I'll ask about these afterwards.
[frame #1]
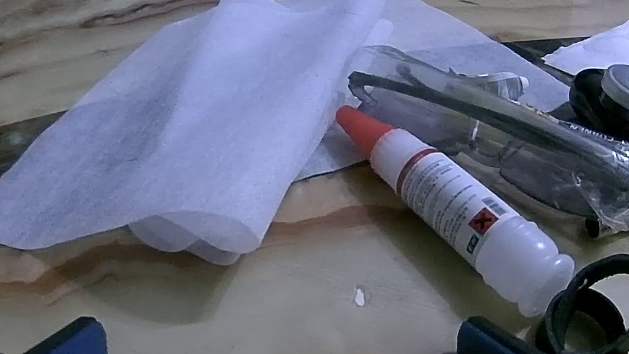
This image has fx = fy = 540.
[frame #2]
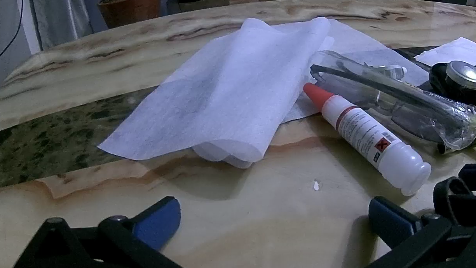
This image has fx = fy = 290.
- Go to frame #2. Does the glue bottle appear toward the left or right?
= right
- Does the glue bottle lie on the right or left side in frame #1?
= right
